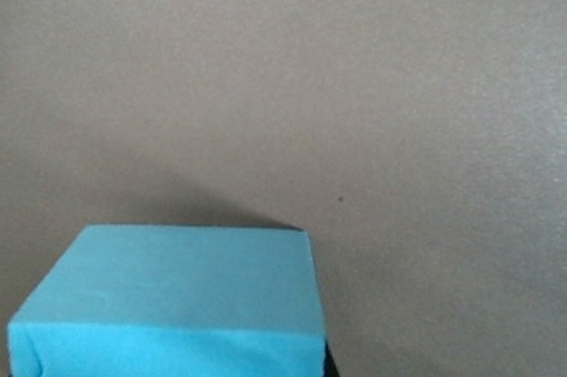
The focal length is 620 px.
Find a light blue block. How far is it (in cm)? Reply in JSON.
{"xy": [166, 345], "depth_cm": 11.5}
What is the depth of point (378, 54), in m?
0.16
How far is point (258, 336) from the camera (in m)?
0.11
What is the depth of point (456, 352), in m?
0.17
